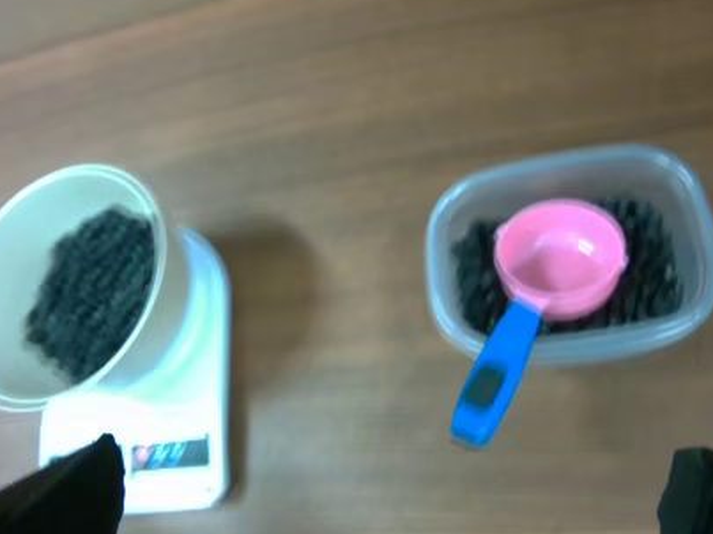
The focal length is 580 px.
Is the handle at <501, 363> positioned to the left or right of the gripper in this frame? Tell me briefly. For alignment with the handle at <501, 363>, the direction of travel is right.
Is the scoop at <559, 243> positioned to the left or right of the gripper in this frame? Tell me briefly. For alignment with the scoop at <559, 243>, the direction of travel is right.
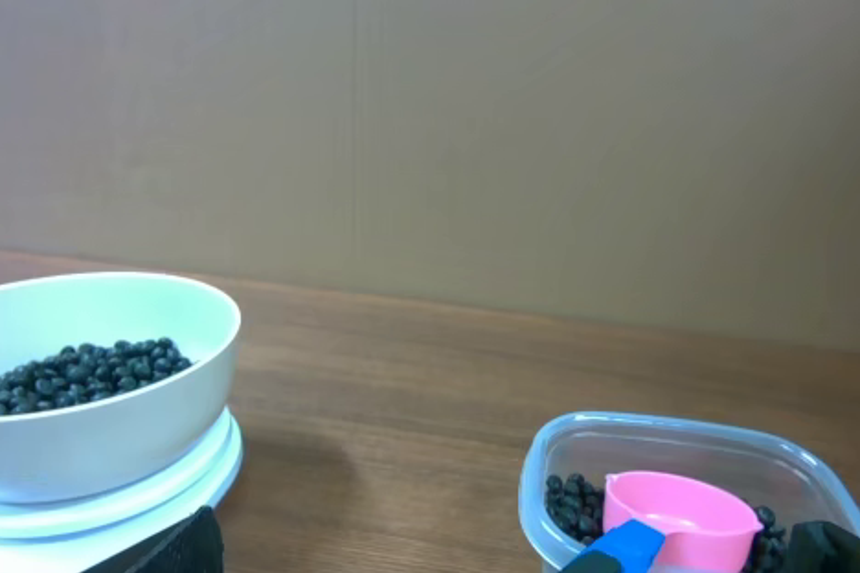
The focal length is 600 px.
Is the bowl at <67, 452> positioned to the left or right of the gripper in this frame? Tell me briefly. For alignment with the bowl at <67, 452>, the direction of travel is left.
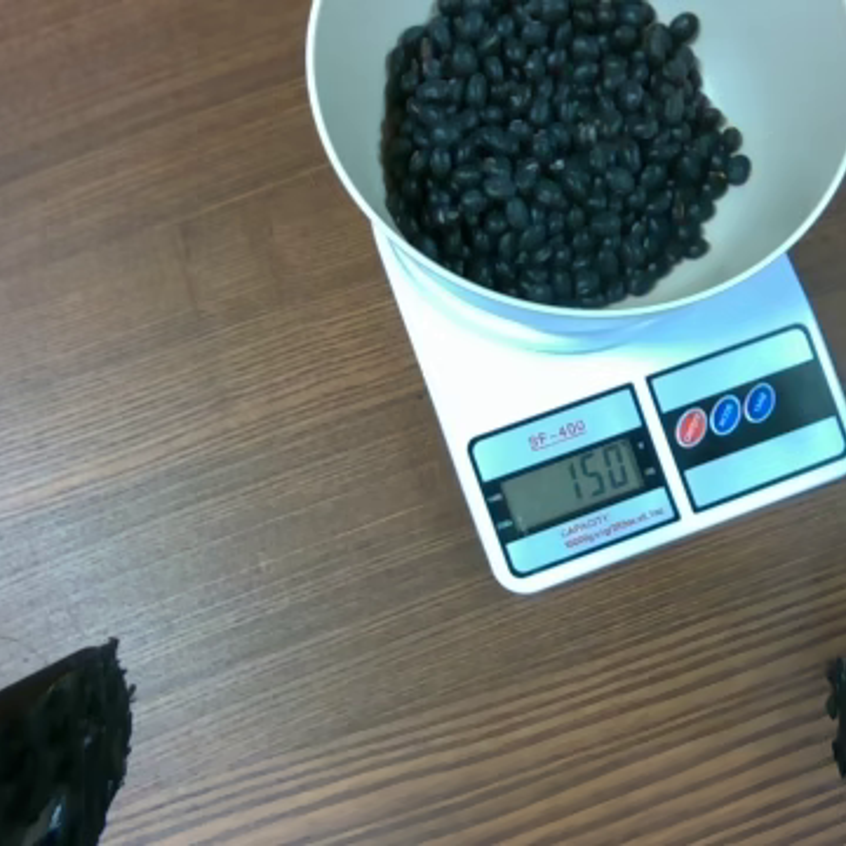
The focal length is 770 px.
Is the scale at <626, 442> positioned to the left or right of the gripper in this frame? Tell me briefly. For alignment with the scale at <626, 442>, the direction of travel is right.
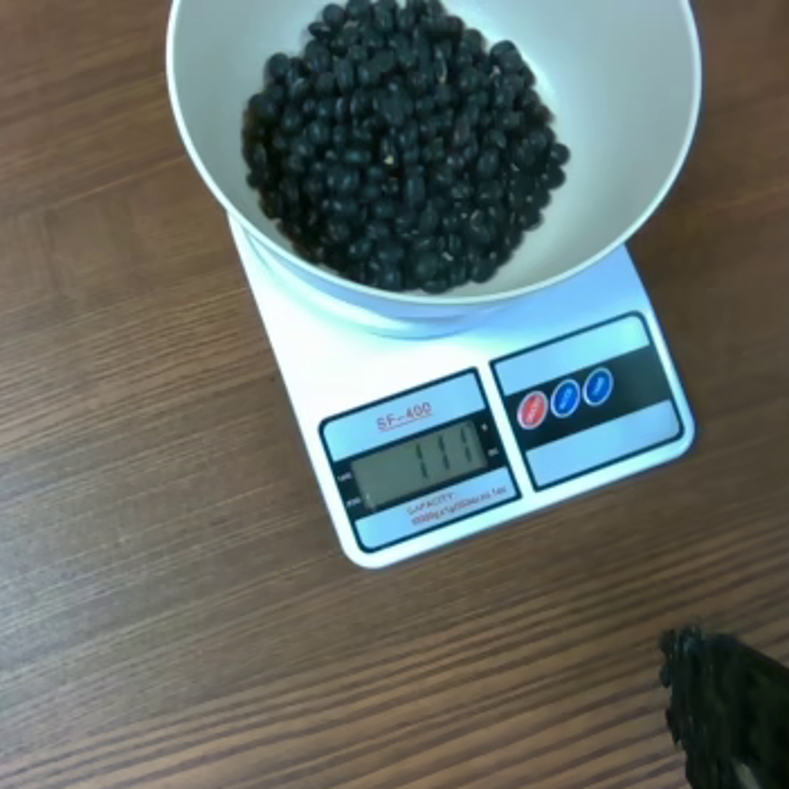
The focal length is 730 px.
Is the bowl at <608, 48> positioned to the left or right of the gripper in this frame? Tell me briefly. For alignment with the bowl at <608, 48>, the direction of travel is right.
